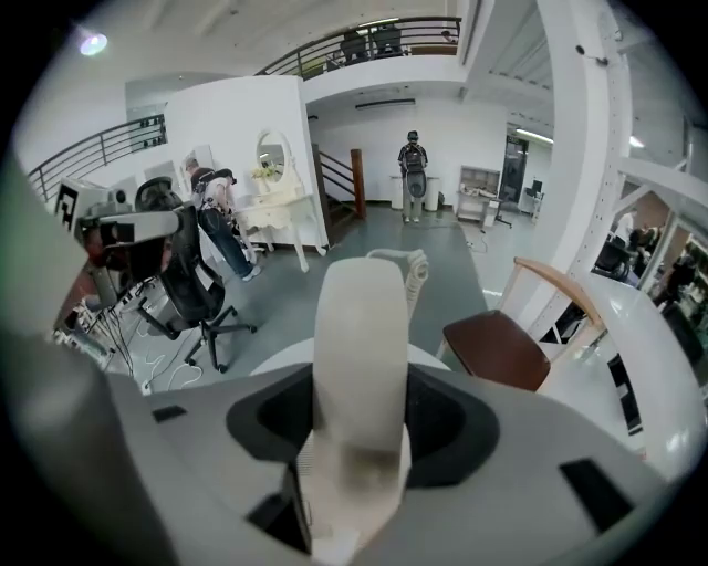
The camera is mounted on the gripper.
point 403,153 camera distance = 217 centimeters
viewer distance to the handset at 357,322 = 9 centimeters
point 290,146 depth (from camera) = 142 centimeters
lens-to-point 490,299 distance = 158 centimeters
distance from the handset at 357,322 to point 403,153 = 298 centimeters
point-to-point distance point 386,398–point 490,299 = 209 centimeters
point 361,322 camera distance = 8 centimeters
